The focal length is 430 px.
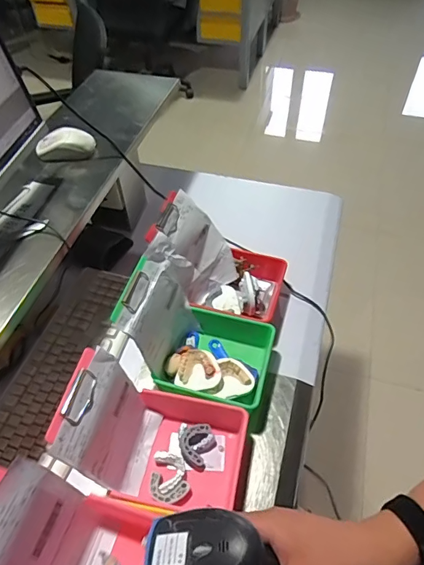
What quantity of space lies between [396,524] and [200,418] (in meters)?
0.37

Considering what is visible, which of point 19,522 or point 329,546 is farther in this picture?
point 19,522

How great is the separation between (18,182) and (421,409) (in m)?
1.37

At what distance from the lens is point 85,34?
1.47 m

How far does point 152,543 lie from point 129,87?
893mm

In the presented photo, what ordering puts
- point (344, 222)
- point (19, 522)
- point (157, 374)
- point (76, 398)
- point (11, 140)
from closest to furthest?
point (19, 522) → point (76, 398) → point (11, 140) → point (157, 374) → point (344, 222)

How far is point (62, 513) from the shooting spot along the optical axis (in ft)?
1.47

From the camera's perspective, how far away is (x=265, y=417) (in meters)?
0.70

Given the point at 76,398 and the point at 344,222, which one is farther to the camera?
the point at 344,222

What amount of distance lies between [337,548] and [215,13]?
107.40 inches

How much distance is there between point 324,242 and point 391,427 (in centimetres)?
69.0

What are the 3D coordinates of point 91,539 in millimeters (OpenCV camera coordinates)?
(-139, 296, 496)

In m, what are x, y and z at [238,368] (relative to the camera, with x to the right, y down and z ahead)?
(0.042, 0.140, 0.698)

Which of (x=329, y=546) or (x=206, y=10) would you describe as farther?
(x=206, y=10)

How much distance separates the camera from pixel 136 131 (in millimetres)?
817

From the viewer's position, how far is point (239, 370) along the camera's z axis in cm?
69.7

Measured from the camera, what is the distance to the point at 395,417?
4.668 ft

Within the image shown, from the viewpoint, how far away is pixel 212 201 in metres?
1.16

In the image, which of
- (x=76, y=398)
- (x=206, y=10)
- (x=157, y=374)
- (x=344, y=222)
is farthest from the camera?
(x=206, y=10)

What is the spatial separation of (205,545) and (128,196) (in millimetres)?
708

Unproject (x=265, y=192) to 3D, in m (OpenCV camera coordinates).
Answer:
(0.132, -0.223, 1.068)

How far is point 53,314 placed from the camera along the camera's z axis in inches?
31.47

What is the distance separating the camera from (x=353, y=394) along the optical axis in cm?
146.2
